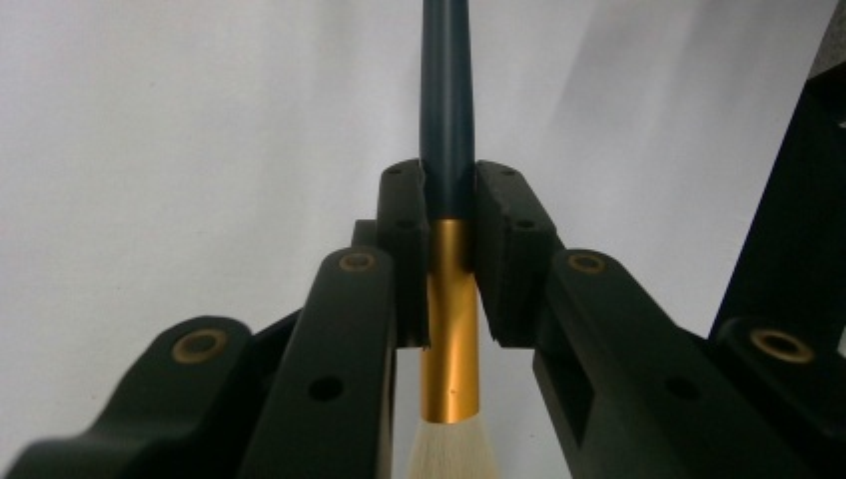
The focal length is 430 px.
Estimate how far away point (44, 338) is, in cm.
14.6
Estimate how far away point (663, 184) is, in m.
0.186
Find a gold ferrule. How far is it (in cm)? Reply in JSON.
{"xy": [449, 358], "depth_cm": 10.3}
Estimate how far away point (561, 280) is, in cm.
7.5
